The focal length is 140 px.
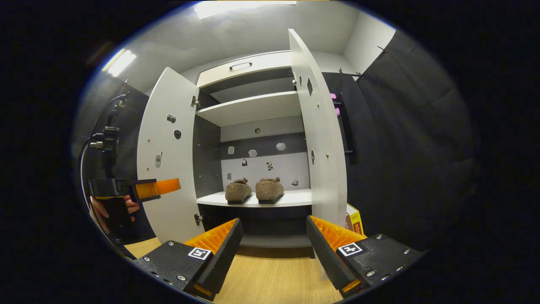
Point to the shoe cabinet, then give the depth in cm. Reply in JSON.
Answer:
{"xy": [249, 67], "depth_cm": 47.6}

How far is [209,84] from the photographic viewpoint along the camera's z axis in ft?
1.697

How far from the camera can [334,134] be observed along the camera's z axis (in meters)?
0.176

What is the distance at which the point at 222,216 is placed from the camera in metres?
0.688

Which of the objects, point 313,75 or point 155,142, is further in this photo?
point 155,142

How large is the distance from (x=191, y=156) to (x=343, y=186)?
54.7cm

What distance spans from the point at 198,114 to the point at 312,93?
0.525 meters

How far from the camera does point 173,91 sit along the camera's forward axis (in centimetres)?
35.0

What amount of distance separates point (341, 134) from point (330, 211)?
73.6cm

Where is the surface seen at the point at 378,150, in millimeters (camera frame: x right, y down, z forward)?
(720, -37, 689)

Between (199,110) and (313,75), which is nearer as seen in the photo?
(313,75)

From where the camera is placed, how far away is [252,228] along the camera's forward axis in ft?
2.079

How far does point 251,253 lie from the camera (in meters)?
0.493

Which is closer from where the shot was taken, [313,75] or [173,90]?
[313,75]

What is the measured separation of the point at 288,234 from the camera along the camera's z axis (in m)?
0.541

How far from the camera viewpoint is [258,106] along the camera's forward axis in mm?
572

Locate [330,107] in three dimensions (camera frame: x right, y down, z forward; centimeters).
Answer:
(9.1, -8.3, 18.2)

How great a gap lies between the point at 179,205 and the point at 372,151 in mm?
1081
